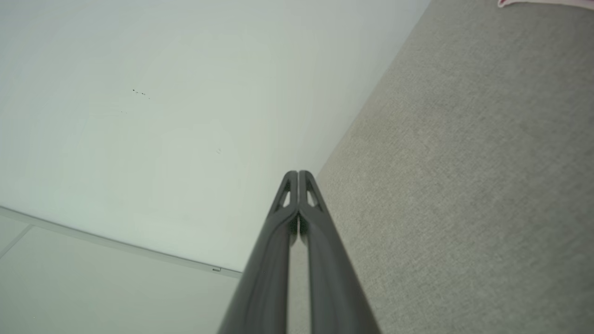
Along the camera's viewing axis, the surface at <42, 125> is 0.649 m out.
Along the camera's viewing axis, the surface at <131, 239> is 0.952 m out.
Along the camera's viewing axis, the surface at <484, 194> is 0.152 m out.
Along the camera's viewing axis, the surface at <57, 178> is 0.754 m out.
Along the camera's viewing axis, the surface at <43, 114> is 0.628 m out.
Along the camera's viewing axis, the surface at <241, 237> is 0.941 m out.
